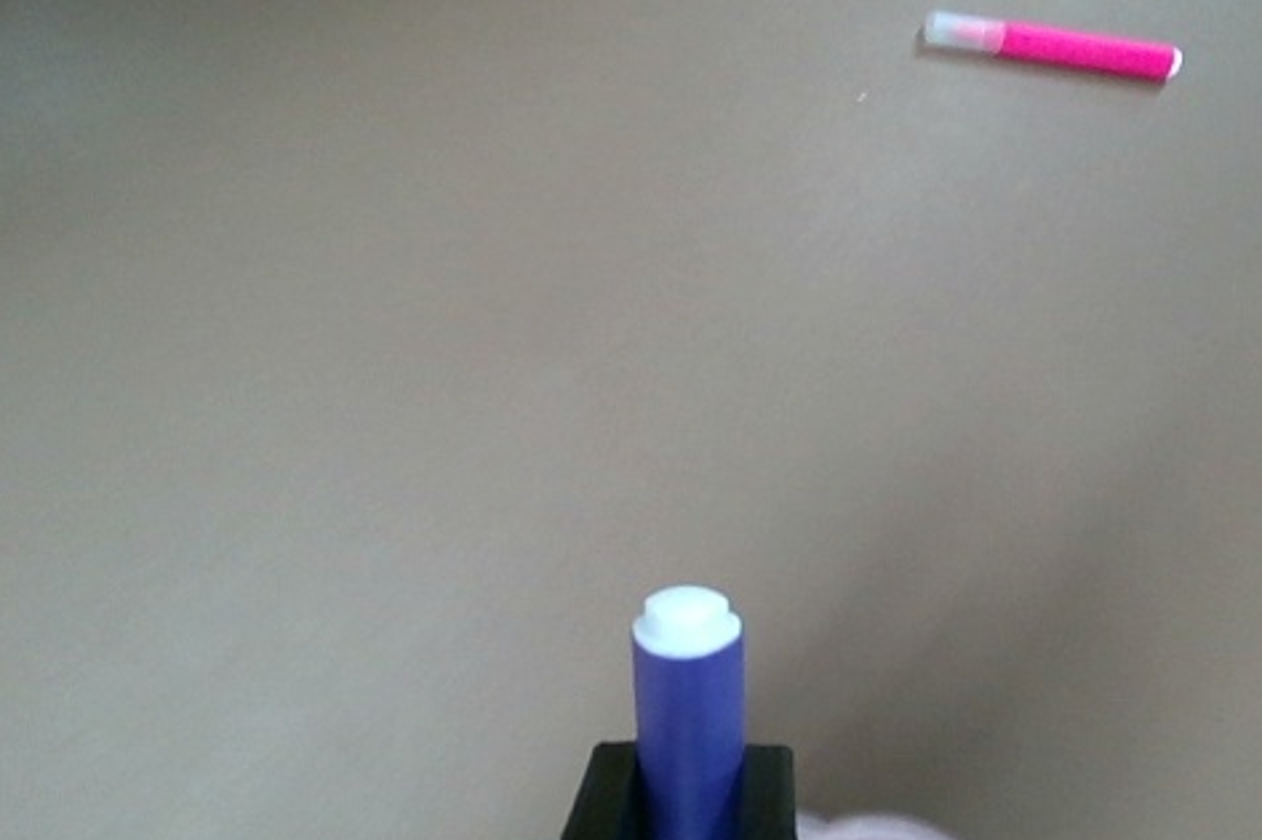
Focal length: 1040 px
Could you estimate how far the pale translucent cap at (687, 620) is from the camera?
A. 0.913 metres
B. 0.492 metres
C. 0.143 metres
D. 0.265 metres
C. 0.143 metres

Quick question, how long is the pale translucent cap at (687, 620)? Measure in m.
0.014 metres

